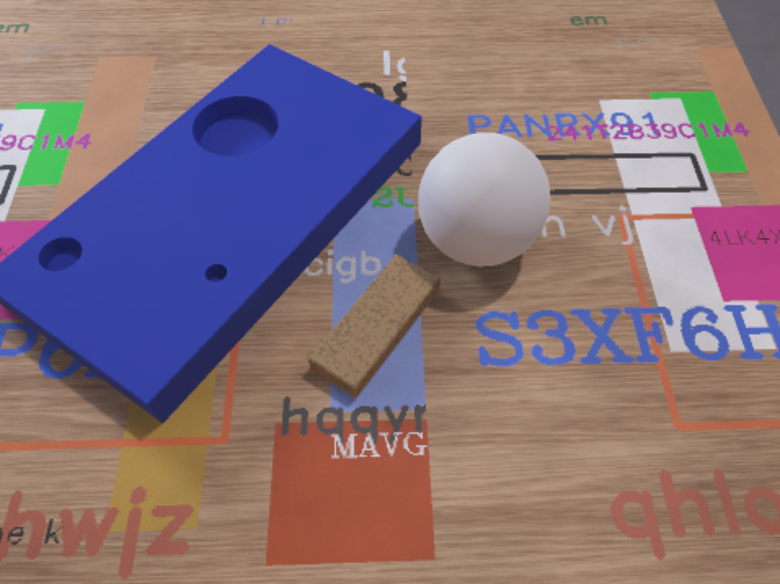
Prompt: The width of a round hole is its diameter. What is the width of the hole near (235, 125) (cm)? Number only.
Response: 4.2

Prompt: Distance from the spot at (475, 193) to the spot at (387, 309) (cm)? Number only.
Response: 6.0

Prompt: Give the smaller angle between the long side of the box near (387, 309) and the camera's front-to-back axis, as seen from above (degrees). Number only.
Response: 34

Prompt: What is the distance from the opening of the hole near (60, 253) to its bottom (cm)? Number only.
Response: 0.9

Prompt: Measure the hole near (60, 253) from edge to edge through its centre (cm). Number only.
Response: 1.8

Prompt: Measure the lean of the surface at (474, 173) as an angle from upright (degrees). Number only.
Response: 66

